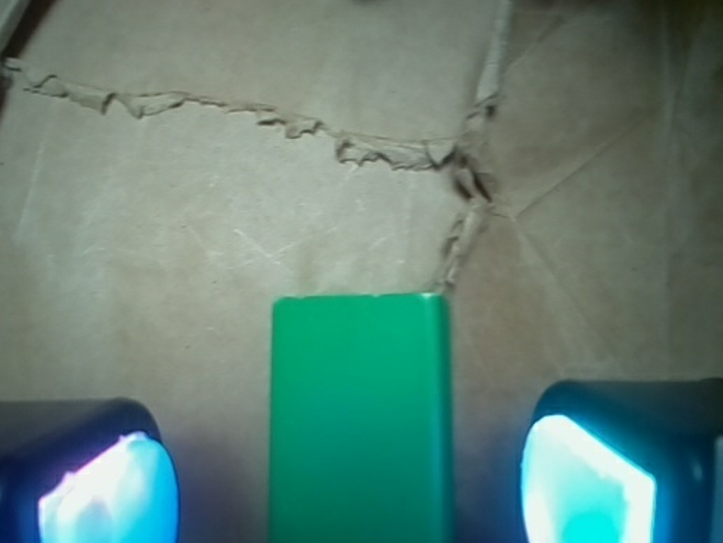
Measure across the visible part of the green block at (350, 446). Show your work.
Actual size ≈ 2.9 cm
Opposite edges: (271, 446), (451, 446)
Size in the image = 451 − 271 = 180 px
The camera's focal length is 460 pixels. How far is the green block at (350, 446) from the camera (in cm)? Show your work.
Depth = focal length × actual size / size in the image = 460 × 2.9 / 180 = 7.4 cm
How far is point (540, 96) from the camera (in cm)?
10.1
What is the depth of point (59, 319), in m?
0.09
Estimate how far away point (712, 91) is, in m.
0.10
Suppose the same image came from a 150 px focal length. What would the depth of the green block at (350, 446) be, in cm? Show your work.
Depth = focal length × actual size / size in the image = 150 × 2.9 / 180 = 2.4 cm
